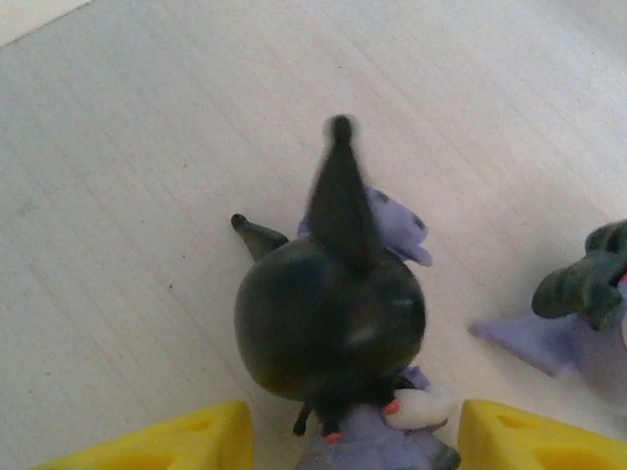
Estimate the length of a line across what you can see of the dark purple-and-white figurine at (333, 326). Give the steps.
Physical span ≈ 3.4 cm
Endpoints: (238, 341), (425, 312)
Span in the image = sqrt((425 - 238)^2 + (341 - 312)^2) = 189 px
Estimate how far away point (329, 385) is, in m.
0.074
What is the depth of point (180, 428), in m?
0.078
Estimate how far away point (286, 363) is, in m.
0.074
